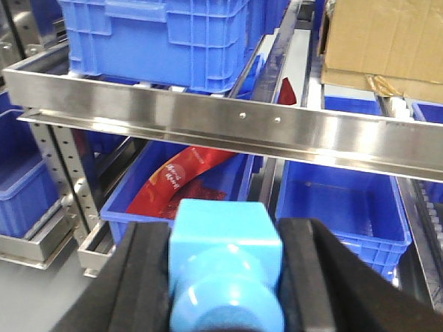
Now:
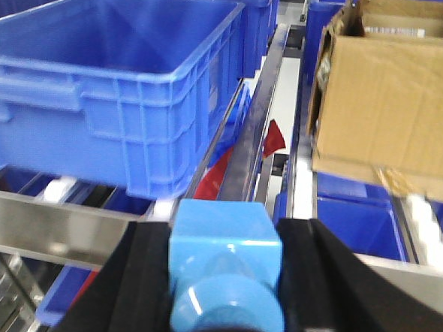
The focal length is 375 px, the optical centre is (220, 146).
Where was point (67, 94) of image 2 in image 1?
[157, 10]
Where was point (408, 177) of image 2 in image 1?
[389, 81]
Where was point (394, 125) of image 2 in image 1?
[379, 40]
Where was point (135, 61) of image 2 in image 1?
hidden
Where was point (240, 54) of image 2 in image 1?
[264, 12]
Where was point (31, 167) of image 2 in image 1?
[119, 75]
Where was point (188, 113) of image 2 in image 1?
[235, 30]
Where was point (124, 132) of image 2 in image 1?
[193, 39]
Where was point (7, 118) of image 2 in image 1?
[110, 33]
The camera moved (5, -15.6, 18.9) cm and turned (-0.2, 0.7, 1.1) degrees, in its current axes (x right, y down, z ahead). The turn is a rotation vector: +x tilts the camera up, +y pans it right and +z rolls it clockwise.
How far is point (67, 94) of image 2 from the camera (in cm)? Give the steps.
Same point in image 1: (157, 10)
Lens distortion: small
With the camera's turn undone = (157, 10) rotated by (0.2, -0.7, -1.1) degrees = (150, 10)
Shift in y = 10 - 94 = -84 px
Pixels from centre = 10 - 146 = -136 px
Depth = (focal length · move down - pixels from centre · move ahead) / shift = (375 · (-15.6) - (-136) · 18.9) / (-84) = (-5850 - (-2570.4)) / (-84) = -3279.6 / (-84) = 39.0 cm
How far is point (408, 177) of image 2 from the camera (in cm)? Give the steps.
Same point in image 1: (389, 81)
Lens distortion: small
With the camera's turn undone = (389, 81) rotated by (0.2, -0.7, -1.1) degrees = (382, 77)
Shift in y = 77 - 177 = -100 px
Pixels from centre = 77 - 146 = -69 px
Depth = (focal length · move down - pixels from centre · move ahead) / shift = (375 · (-15.6) - (-69) · 18.9) / (-100) = (-5850 - (-1304.1)) / (-100) = -4545.9 / (-100) = 45.5 cm
